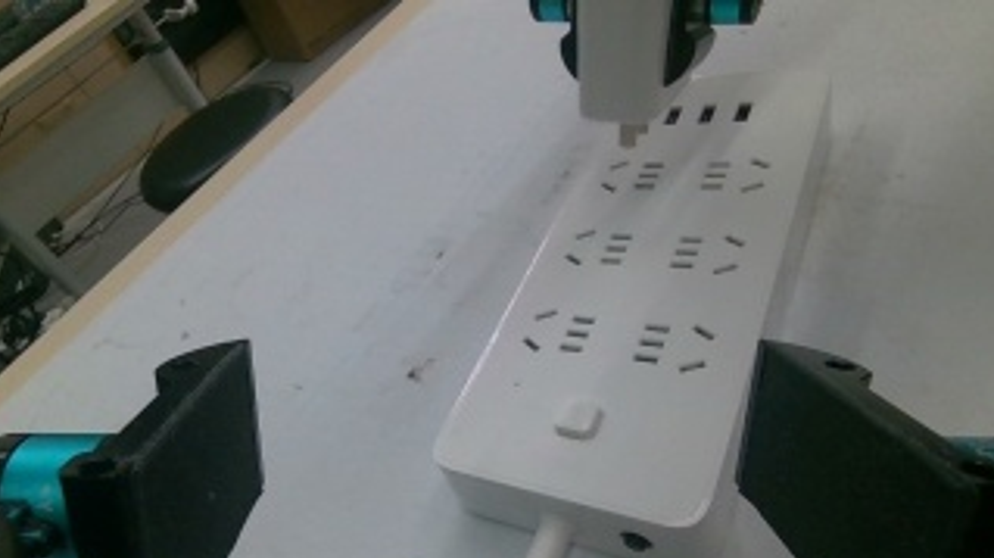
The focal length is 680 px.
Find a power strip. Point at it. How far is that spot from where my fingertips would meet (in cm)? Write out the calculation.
Where the fingertips would meet: at (497, 419), depth ≈ 11.4 cm
Power strip: at (593, 428), depth ≈ 20.1 cm
Ahead = object depth − fingertip depth = 20.1 − 11.4 = 8.7 cm
Right of the fingertips ≈ 3.6 cm
Down from the fingertips ≈ 0.9 cm
Straight-line distance = √(ahead² + right² + down²) = √(8.7² + 3.6² + 0.9²) = 9.5 cm
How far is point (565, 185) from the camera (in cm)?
33.3
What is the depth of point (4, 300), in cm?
190.6
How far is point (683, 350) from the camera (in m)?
0.210
